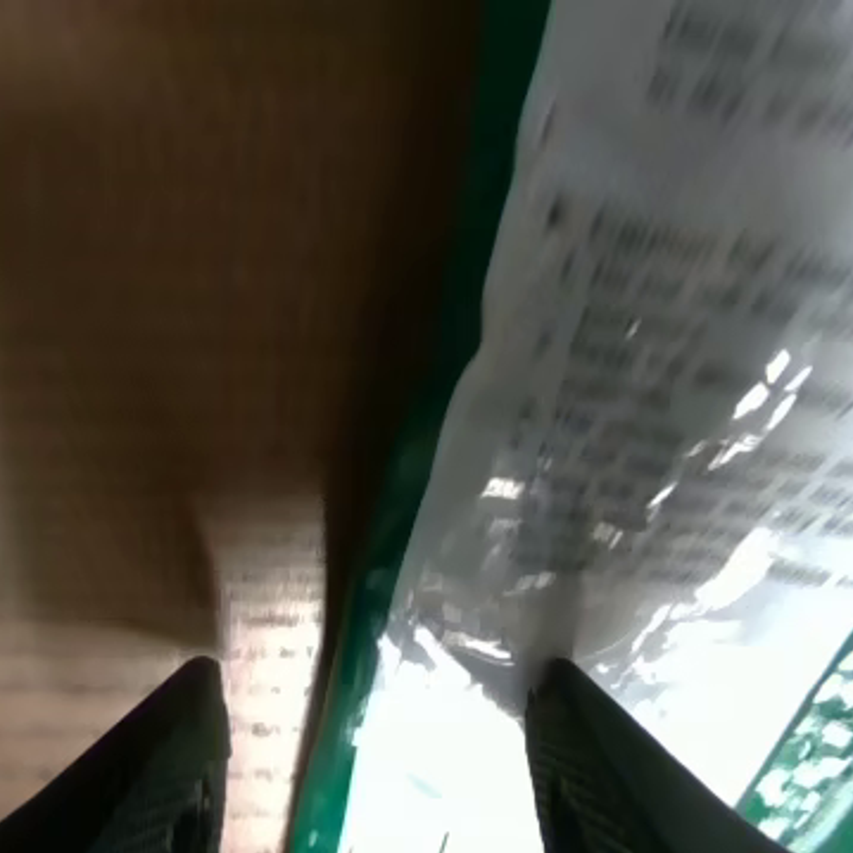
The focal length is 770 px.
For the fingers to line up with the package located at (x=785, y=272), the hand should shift 0.050 m right.
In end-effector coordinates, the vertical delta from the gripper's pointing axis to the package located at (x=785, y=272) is 0.049 m up.
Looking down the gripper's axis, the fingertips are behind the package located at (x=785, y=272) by 0.019 m.
